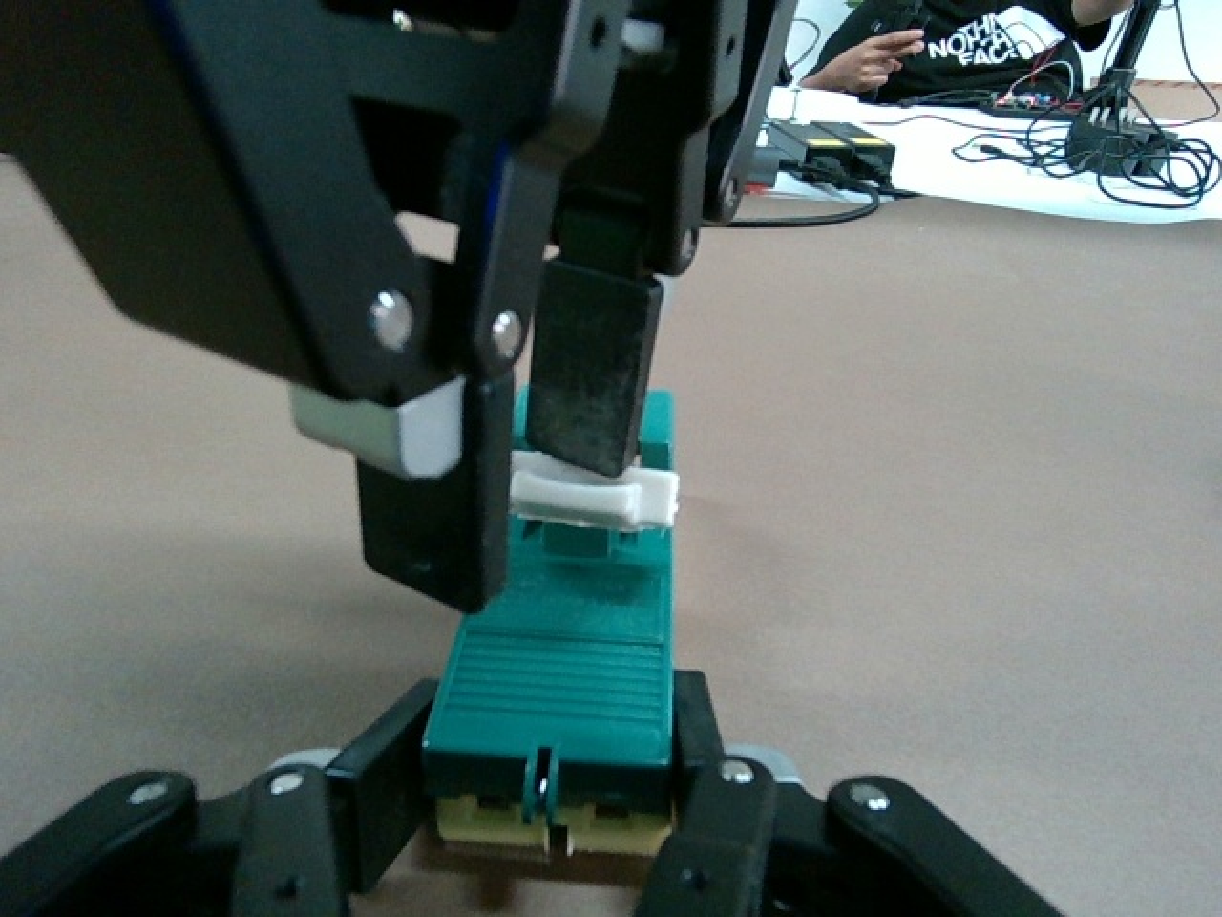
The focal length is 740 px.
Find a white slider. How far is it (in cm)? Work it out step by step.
Location: (548, 488)
Endpoints: (588, 526), (596, 473)
Size in the image = √((596 − 588)² + (526 − 473)²) = 54 px
Actual size ≈ 1.1 cm
Depth = focal length × actual size ÷ size in the image = 740 × 1.1 ÷ 54 = 15.1 cm
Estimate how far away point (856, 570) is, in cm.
20.7
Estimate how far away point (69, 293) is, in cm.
35.3
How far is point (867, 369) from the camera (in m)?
0.315
